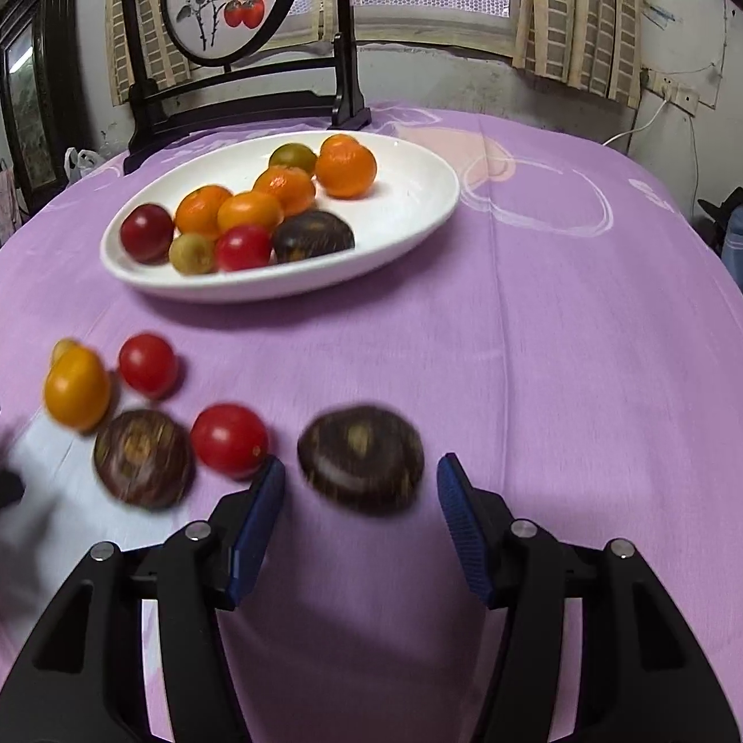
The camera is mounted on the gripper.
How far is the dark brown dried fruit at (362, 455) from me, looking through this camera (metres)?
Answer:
~0.109 metres
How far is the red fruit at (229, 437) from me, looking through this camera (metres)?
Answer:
~0.107 metres
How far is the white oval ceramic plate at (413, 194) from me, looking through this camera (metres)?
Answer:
~0.235 metres
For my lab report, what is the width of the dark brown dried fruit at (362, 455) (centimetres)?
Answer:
~4.2 centimetres
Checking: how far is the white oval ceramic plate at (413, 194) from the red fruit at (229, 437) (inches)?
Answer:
~8.5 inches
